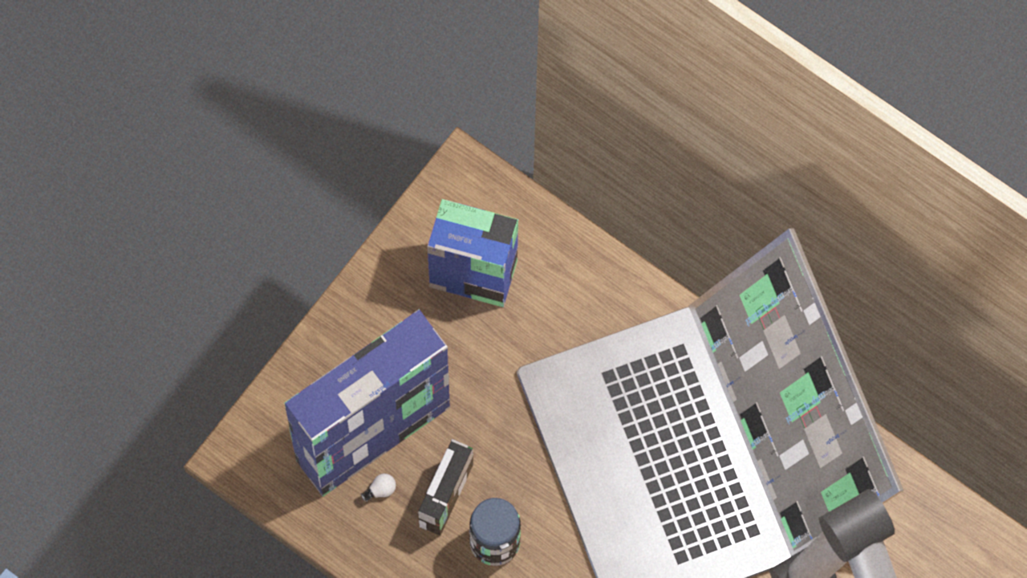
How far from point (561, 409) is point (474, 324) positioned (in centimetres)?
15.8

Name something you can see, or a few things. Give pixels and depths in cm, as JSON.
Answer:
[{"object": "box", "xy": [446, 487], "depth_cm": 423.5}]

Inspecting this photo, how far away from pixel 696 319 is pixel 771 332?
0.137 m

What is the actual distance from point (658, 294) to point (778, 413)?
0.239m

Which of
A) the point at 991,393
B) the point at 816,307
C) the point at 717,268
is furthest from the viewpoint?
the point at 717,268

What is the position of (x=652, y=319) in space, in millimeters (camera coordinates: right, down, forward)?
(175, 39, 4376)

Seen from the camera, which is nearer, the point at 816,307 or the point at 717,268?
the point at 816,307

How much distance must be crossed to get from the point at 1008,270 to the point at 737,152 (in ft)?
1.445

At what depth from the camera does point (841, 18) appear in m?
5.245

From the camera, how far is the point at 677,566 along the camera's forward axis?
14.036ft

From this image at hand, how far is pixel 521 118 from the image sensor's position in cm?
519.3

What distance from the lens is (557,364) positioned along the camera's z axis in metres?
4.357

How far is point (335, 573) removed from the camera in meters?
4.285

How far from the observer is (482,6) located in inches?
206.60

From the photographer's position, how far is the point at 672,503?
430.2 centimetres

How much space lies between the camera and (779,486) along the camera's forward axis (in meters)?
4.285

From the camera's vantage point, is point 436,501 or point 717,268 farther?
point 717,268

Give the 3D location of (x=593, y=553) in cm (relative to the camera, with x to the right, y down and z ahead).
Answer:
(9.8, 32.5, 428.3)
